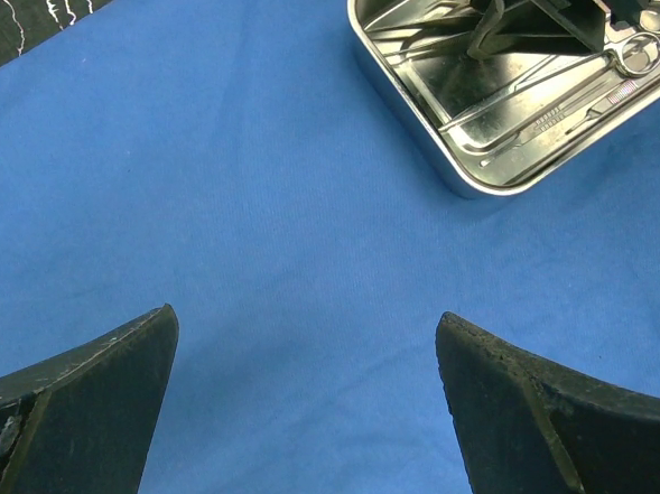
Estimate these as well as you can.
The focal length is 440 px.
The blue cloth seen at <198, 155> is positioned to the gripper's left.
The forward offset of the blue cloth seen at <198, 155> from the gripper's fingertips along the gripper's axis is 16 centimeters.
